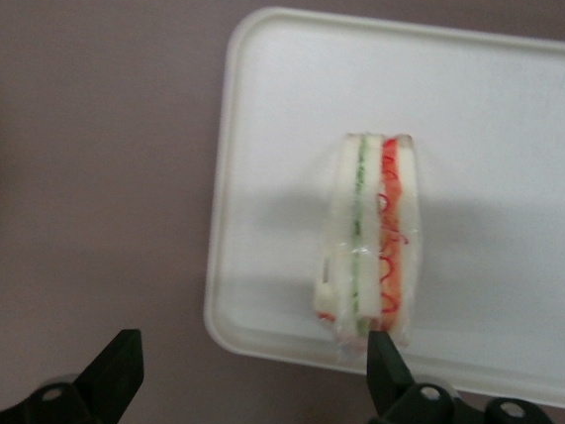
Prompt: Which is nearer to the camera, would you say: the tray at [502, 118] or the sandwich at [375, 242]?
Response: the sandwich

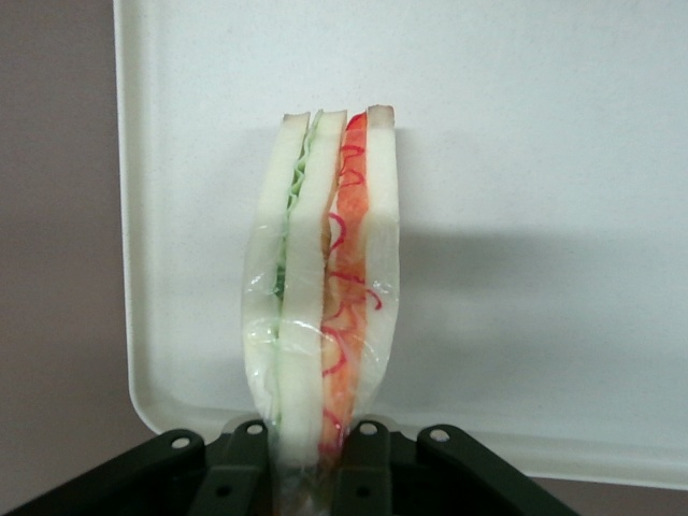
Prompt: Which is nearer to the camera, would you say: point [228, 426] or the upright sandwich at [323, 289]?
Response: the upright sandwich at [323, 289]

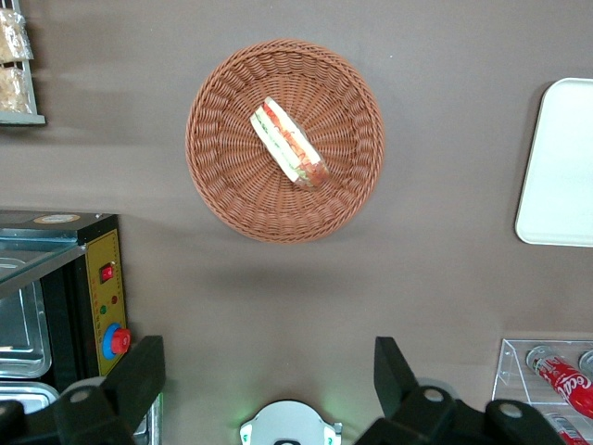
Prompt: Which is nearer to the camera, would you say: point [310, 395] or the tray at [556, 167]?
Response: the tray at [556, 167]

